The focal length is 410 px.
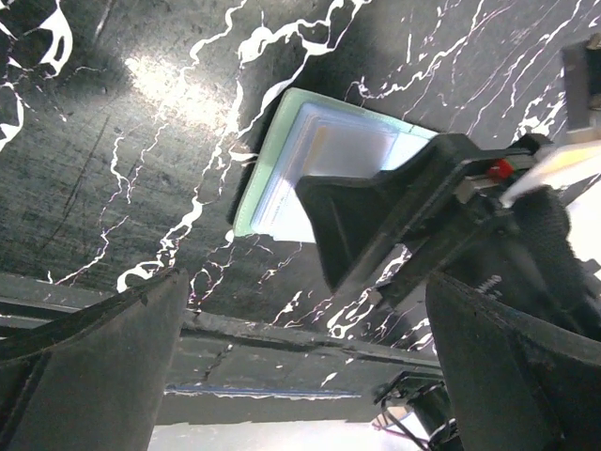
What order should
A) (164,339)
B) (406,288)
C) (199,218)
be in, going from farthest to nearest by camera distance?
(199,218) → (406,288) → (164,339)

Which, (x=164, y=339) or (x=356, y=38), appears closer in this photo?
(x=164, y=339)

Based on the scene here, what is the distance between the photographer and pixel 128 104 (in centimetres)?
20.3

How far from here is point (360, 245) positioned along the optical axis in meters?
0.208

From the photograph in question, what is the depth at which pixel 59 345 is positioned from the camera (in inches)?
3.11

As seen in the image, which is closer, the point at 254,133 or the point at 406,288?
the point at 406,288

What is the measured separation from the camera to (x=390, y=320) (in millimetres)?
450

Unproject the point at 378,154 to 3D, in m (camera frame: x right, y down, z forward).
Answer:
(0.056, -0.050, 0.288)

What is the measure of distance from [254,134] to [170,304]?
0.438 feet

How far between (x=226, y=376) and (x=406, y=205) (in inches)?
11.61

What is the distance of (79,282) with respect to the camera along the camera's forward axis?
0.844 feet

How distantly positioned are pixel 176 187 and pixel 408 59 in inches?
6.34

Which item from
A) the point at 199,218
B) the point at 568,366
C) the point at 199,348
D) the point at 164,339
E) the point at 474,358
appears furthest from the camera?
the point at 199,348

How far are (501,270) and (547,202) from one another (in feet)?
0.124

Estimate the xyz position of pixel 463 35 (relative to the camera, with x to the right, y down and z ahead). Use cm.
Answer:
(10.3, -12.0, 25.3)

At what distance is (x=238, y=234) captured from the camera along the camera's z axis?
28.4 cm

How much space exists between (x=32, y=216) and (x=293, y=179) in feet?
0.497

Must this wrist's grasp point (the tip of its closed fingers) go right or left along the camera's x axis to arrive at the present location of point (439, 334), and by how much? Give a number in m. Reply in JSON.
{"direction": "right", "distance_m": 0.045}

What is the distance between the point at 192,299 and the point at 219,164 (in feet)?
0.377

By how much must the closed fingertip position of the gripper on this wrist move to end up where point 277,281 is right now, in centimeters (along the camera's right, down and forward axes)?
(-2.0, 2.6, 18.3)

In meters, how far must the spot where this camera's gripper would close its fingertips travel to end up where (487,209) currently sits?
0.077

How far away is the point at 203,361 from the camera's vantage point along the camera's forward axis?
365mm

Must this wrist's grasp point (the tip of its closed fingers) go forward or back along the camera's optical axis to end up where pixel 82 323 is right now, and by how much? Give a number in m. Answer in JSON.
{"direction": "back", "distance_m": 0.057}

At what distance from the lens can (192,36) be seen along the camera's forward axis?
0.640ft

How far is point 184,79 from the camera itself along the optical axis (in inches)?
8.12

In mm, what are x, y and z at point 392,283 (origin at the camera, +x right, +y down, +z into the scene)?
(45, 28, 198)

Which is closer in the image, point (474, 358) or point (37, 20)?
point (474, 358)
